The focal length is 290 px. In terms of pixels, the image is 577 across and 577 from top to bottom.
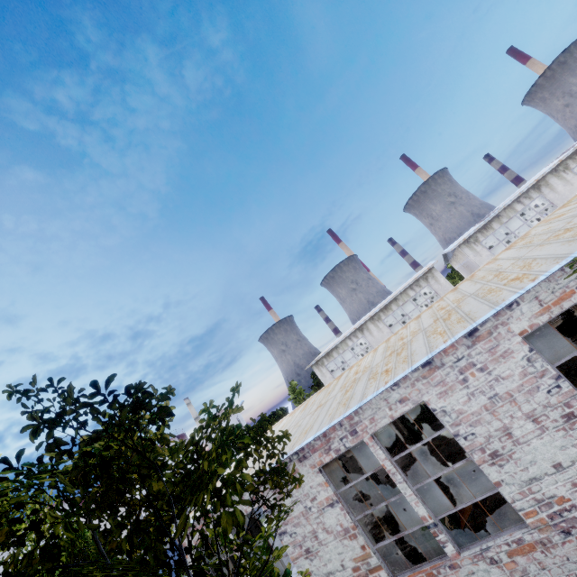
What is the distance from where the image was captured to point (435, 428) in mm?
16719

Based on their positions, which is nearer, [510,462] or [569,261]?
[569,261]

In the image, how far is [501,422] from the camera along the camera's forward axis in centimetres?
641

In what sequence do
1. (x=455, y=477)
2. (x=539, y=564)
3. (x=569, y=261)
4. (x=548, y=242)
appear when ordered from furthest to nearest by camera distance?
(x=455, y=477) → (x=548, y=242) → (x=539, y=564) → (x=569, y=261)

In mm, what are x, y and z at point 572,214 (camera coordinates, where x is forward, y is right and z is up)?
(8445, 8327, 2177)

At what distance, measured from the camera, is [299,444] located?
862cm

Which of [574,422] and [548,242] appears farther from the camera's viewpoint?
[548,242]

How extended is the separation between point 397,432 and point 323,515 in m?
9.19

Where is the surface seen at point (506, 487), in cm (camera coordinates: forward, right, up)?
(636, 480, -438)

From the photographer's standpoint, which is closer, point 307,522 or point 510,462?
point 510,462

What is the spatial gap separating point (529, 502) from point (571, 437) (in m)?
1.68

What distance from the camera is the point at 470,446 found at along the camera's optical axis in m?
6.67

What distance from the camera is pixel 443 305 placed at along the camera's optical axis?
35.1ft

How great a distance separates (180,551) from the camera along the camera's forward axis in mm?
3346

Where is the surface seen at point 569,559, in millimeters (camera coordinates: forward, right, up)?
(5887, 5730, -5528)

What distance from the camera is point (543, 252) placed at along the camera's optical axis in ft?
24.2

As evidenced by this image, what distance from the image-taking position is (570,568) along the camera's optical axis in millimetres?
5879

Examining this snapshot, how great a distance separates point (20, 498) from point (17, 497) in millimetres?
53

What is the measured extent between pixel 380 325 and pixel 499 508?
20.8 m

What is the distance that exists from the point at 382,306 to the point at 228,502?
27.3m

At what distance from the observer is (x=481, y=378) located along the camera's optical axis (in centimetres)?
658

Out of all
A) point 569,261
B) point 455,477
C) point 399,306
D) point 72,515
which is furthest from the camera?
point 399,306

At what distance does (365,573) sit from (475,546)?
2.98 meters
